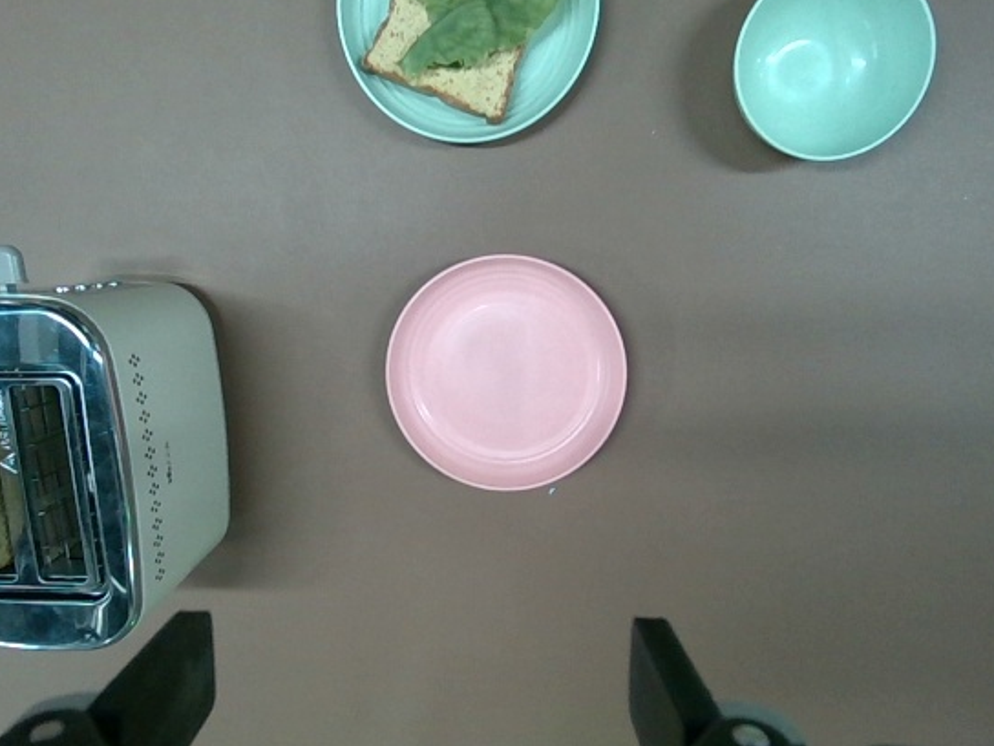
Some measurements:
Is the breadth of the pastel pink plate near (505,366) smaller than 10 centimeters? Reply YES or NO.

NO

